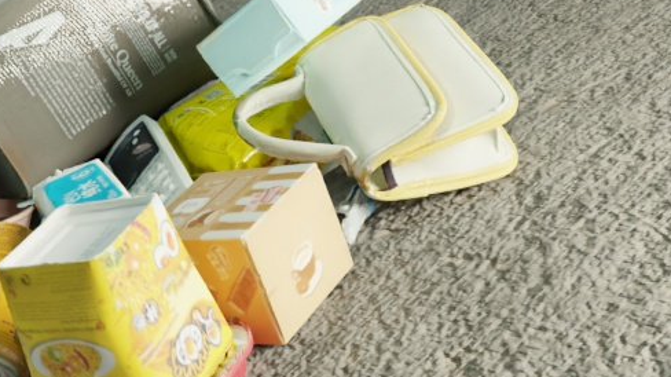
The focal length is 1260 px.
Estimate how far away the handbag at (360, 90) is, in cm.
88.9
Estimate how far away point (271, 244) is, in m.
0.759
